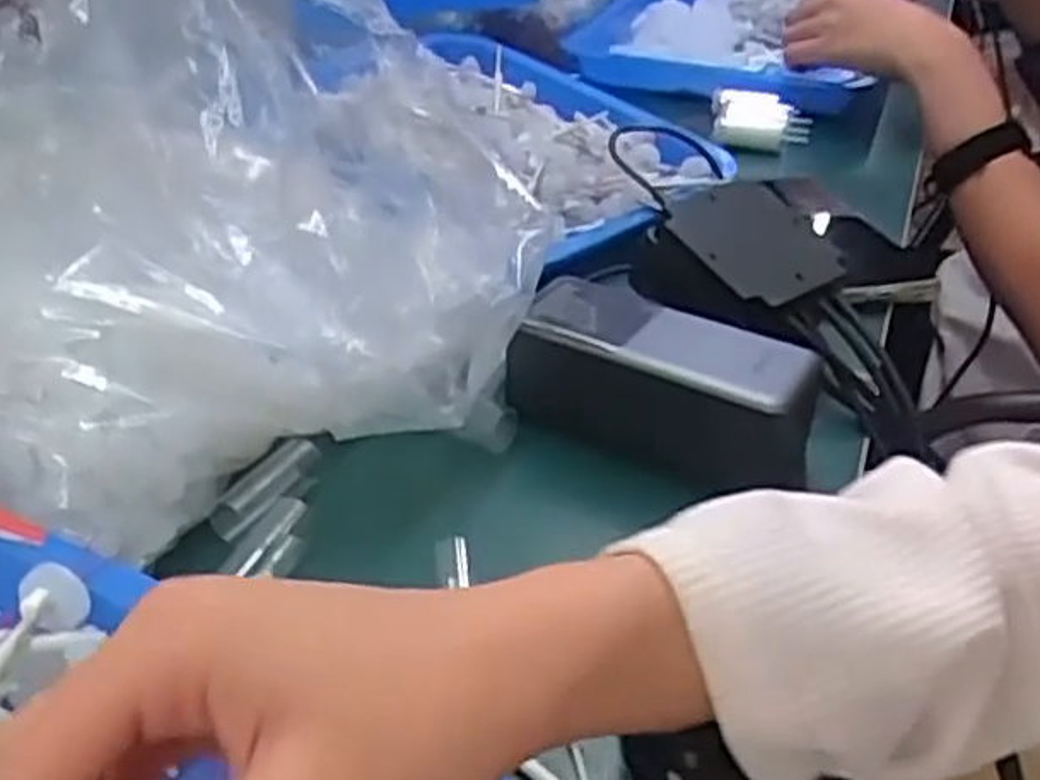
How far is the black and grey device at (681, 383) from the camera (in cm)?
45.8
